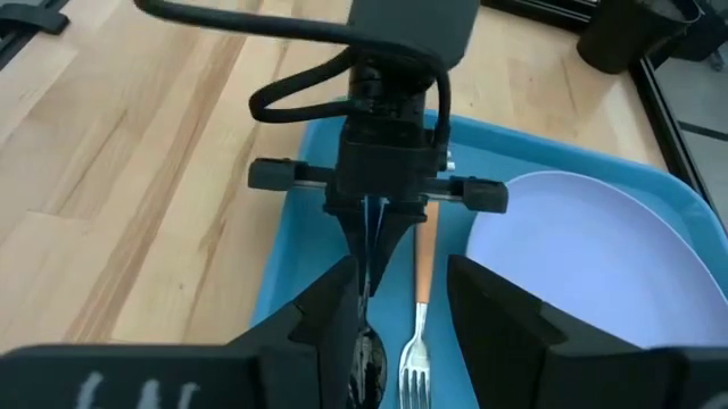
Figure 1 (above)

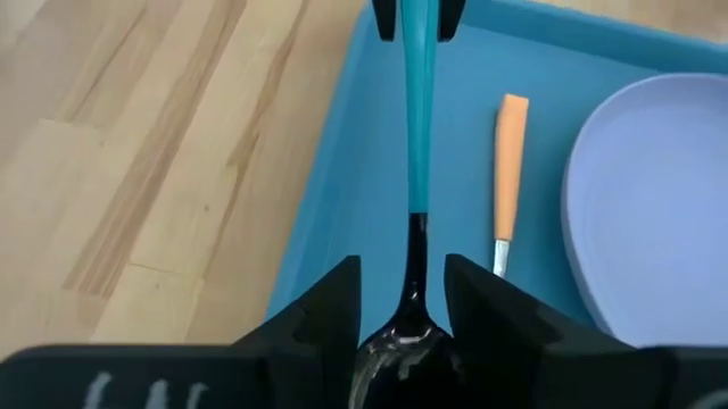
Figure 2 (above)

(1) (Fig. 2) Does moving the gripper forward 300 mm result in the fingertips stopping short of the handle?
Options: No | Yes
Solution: No
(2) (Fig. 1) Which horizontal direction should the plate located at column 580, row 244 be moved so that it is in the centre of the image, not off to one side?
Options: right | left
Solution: left
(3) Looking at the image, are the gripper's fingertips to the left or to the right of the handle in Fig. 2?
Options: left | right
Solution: left
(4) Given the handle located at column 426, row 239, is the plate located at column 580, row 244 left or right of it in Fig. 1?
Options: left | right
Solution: right
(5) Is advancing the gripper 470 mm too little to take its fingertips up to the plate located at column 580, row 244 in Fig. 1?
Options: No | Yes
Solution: No
